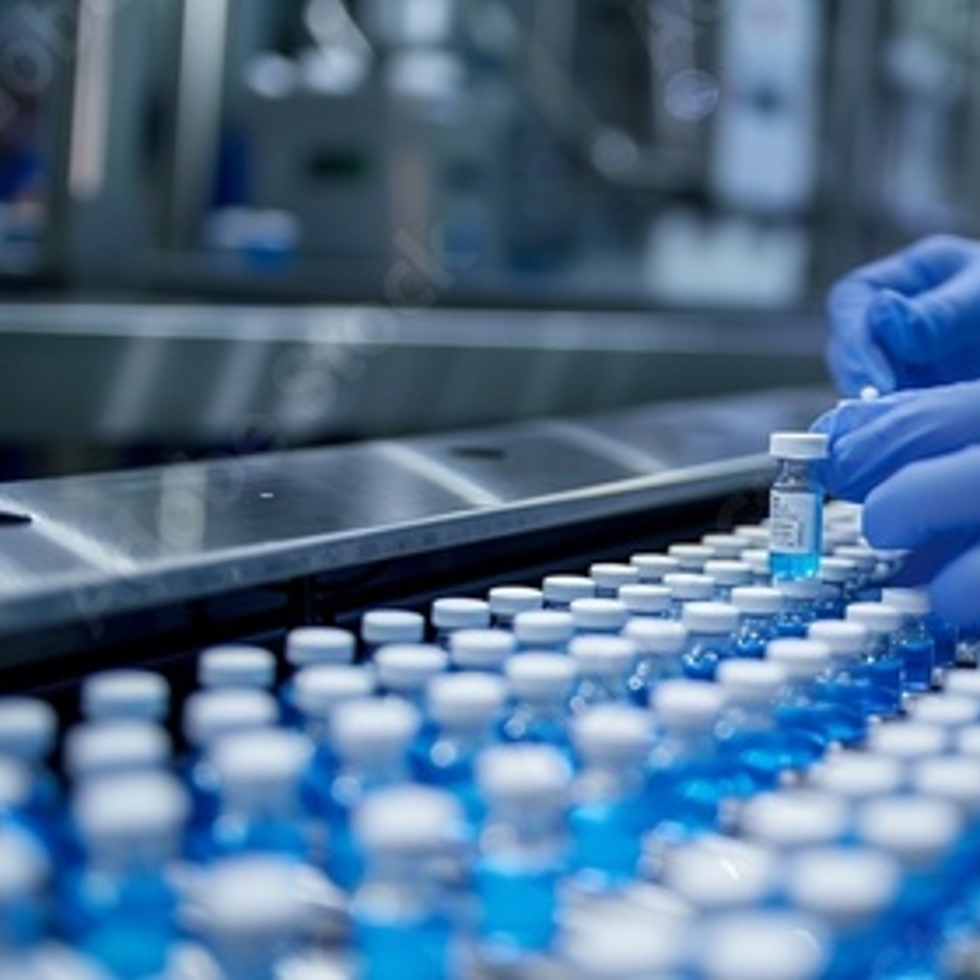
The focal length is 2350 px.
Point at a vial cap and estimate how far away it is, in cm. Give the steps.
Location: (841, 883)
Opposite edges: (785, 883), (897, 883)
Span in pixels = 897 - 785 = 112 px
Real span: about 1.7 cm
Distance from the camera = focal length * real span / span in pixels = 2350 * 1.7 / 112 = 35.7 cm
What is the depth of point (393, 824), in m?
0.371
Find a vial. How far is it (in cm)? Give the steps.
Location: (796, 505)
Opposite edges: (789, 579), (799, 432)
Span in pixels = sqrt((799 - 789)^2 + (579 - 432)^2) = 147 px
Real span: about 3.5 cm
Distance from the camera = focal length * real span / span in pixels = 2350 * 3.5 / 147 = 56.0 cm
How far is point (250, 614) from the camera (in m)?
0.498
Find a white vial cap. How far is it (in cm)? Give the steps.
Location: (131, 806)
Opposite edges: (75, 813), (187, 803)
Span in pixels = sqrt((187 - 75)^2 + (813 - 803)^2) = 112 px
Real span: about 1.7 cm
Distance from the camera = focal length * real span / span in pixels = 2350 * 1.7 / 112 = 35.7 cm
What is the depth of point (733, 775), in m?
0.438
